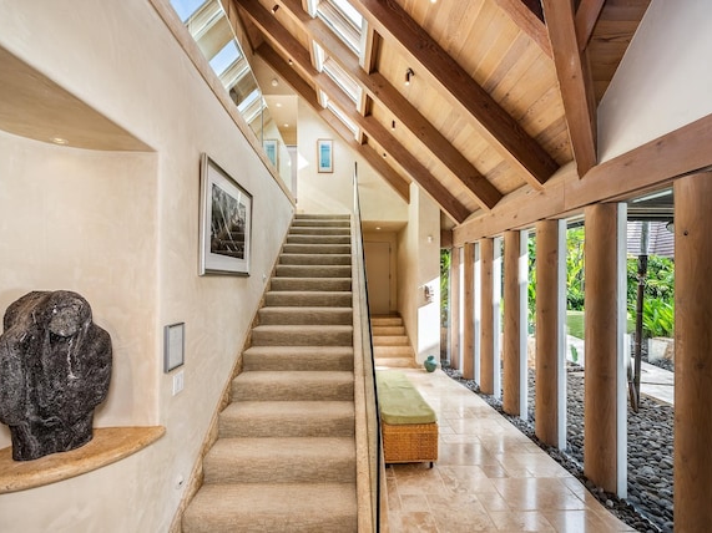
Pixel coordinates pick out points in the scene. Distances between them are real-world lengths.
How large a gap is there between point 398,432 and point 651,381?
12.8ft

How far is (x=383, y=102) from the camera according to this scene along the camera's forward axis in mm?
4799

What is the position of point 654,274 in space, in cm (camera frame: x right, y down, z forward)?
(442, 12, 550)

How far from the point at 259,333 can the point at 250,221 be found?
1.11 metres

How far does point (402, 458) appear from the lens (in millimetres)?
3341

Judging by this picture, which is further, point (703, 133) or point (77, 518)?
point (703, 133)

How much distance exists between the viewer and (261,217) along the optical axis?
13.1ft

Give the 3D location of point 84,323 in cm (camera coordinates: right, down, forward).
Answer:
(-120, 25, 157)

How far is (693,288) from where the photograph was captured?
2.17 m

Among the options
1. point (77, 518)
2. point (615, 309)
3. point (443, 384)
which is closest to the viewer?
point (77, 518)

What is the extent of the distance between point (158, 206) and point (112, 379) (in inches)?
35.9

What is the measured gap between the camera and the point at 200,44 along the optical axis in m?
2.50

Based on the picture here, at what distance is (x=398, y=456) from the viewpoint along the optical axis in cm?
334

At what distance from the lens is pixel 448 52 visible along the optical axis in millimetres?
3561

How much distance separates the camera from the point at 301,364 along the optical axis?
130 inches

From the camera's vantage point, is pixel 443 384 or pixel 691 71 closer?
pixel 691 71

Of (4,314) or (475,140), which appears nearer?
(4,314)

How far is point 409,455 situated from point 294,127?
8.40m

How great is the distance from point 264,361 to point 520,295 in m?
3.29

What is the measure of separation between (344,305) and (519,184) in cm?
268

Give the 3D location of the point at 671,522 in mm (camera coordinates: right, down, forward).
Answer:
(2225, 1810, 2618)

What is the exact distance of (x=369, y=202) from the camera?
7829 millimetres

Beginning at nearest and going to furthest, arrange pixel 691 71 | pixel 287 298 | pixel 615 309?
pixel 691 71 < pixel 615 309 < pixel 287 298
